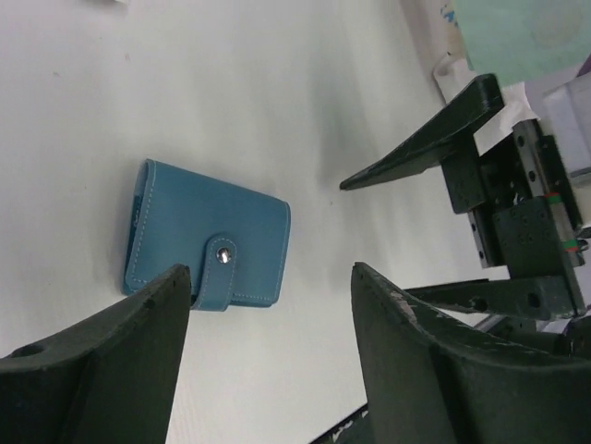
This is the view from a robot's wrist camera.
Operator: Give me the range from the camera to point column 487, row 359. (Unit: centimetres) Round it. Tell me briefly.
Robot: The distance between the lens and point column 487, row 359 is 6 centimetres.
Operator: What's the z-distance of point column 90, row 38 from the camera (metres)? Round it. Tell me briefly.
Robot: Point column 90, row 38 appears at a camera distance of 0.22 metres.
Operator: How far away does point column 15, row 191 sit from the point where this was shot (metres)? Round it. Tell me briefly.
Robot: The z-distance from the camera to point column 15, row 191 is 0.19 metres.
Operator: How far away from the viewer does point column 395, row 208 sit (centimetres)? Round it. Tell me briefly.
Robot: Seen from the camera, point column 395, row 208 lies at a depth of 39 centimetres.
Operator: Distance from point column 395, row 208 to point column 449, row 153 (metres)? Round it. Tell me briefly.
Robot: Point column 449, row 153 and point column 395, row 208 sit about 0.13 metres from each other.
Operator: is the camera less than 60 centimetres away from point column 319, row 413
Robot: yes
